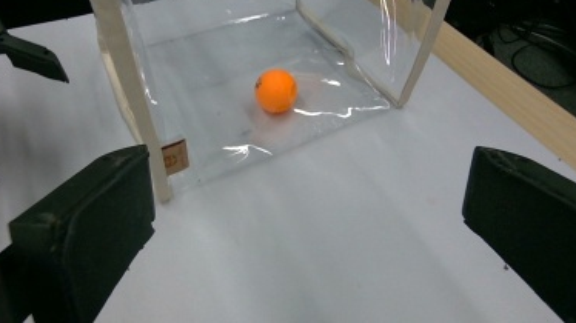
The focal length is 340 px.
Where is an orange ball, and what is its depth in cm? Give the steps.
Pixel: (276, 89)
Opposite edges: (276, 69), (276, 113)
Apparent size = 113 - 69 = 44 px
Physical size: about 3.9 cm
Distance from the camera = focal length * physical size / apparent size = 340 * 3.9 / 44 = 30.1 cm
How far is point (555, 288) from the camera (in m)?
0.068
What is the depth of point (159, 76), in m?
0.347
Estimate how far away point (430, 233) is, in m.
0.259
